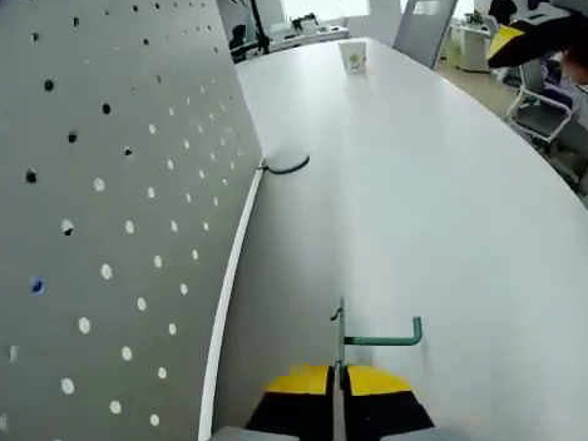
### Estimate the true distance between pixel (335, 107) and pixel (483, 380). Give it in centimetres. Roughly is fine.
Approximately 43 cm

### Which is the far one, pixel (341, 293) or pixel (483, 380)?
Pixel (341, 293)

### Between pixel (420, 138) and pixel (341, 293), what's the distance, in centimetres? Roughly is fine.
Approximately 23 cm

